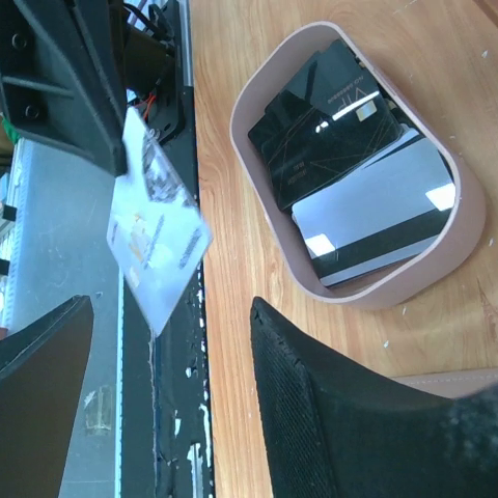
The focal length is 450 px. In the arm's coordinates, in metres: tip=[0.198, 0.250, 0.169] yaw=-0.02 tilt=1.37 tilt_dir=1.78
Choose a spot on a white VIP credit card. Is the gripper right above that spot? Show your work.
White VIP credit card: pixel (160, 238)
Going straight down, the gripper lands at: (387, 357)
Error right in the image ~ 0.000 m
Error up in the image ~ 0.024 m
Image right, in the arm's axes = (cos(yaw), sin(yaw)) = (cos(-0.02), sin(-0.02)) = (1.000, -0.020)
Image up, in the arm's axes = (-sin(yaw), cos(yaw)) = (0.020, 1.000)
Move = error right * image right + error up * image up = 0.000 * (1.000, -0.020) + 0.024 * (0.020, 1.000) = (0.000, 0.024) m
Target = tip + move = (0.198, 0.250) + (0.000, 0.024) = (0.198, 0.274) m
Length of the move = sqrt(0.000**2 + 0.024**2) = 0.024 m
Lined up (within 0.02 m)? 0.024 >= 0.02, so no
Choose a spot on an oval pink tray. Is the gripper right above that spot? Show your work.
Oval pink tray: pixel (391, 284)
Going straight down, the gripper lands at: (387, 357)
Error right in the image ~ 0.025 m
Error up in the image ~ 0.028 m
Image right, in the arm's axes = (cos(yaw), sin(yaw)) = (cos(-0.02), sin(-0.02)) = (1.000, -0.020)
Image up, in the arm's axes = (-sin(yaw), cos(yaw)) = (0.020, 1.000)
Move = error right * image right + error up * image up = 0.025 * (1.000, -0.020) + 0.028 * (0.020, 1.000) = (0.026, 0.028) m
Target = tip + move = (0.198, 0.250) + (0.026, 0.028) = (0.224, 0.278) m
Length of the move = sqrt(0.026**2 + 0.028**2) = 0.038 m
Lined up (within 0.02 m)? 0.038 >= 0.02, so no
